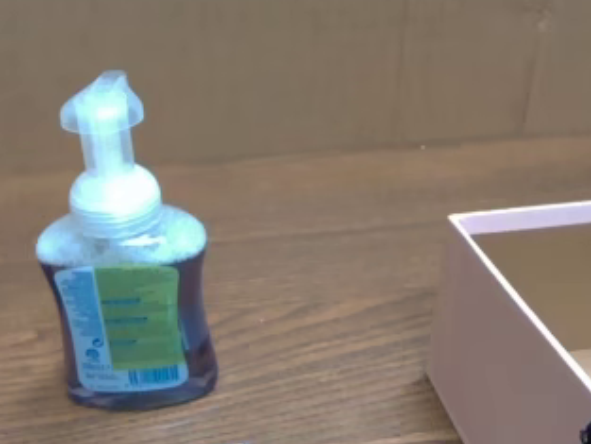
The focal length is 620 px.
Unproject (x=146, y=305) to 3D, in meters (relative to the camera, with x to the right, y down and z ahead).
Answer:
(-0.071, 0.039, 0.289)

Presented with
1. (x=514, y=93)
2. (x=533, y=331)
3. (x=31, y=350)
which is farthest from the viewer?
(x=514, y=93)

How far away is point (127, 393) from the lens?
0.32 metres

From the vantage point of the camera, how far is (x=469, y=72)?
0.63 meters

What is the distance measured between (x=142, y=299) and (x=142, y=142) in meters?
0.34

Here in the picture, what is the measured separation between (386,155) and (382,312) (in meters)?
0.26

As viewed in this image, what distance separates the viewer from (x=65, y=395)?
33.7 cm

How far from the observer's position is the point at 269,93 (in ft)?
1.97

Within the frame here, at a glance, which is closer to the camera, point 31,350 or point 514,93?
point 31,350

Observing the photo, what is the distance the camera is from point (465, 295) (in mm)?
292

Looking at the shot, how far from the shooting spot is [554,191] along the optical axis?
1.844ft

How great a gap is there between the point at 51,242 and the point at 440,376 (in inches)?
8.35

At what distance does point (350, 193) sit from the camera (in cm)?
55.8

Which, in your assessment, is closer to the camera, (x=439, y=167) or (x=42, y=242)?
(x=42, y=242)

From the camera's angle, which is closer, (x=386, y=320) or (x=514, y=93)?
(x=386, y=320)

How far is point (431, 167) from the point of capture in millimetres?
608

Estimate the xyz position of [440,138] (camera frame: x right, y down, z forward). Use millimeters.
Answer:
(155, -89, 659)

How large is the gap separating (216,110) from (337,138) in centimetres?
12.8

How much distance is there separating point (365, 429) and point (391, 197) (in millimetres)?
270

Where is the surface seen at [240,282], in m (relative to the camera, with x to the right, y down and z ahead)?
(-0.039, 0.043, 0.434)

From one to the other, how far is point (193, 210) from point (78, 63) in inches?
6.86

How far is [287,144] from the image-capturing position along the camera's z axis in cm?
62.9

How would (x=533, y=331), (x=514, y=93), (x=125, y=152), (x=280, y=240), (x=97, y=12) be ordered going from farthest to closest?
(x=514, y=93)
(x=97, y=12)
(x=280, y=240)
(x=125, y=152)
(x=533, y=331)
